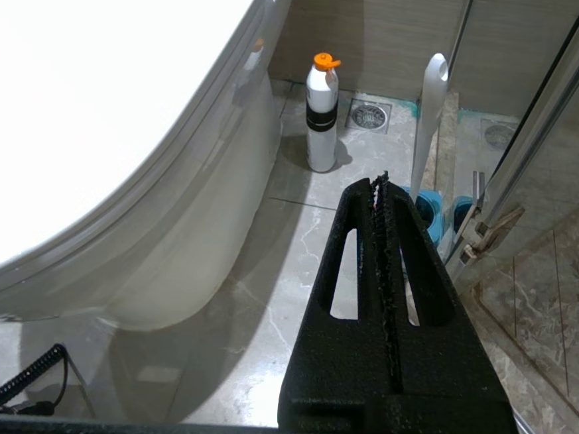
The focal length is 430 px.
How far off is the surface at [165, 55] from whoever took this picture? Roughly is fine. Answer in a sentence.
I'd estimate 45 cm.
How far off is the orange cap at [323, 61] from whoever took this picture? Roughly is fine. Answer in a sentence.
I'd estimate 71 cm.
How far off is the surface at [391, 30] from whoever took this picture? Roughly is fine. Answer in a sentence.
I'd estimate 88 cm.
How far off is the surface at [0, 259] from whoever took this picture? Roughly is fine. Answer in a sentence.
I'd estimate 34 cm.
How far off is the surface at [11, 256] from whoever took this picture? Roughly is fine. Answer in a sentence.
I'd estimate 34 cm.
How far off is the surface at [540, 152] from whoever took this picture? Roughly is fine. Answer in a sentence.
I'd estimate 35 cm.
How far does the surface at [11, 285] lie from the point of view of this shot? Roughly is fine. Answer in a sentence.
The depth is 36 cm.
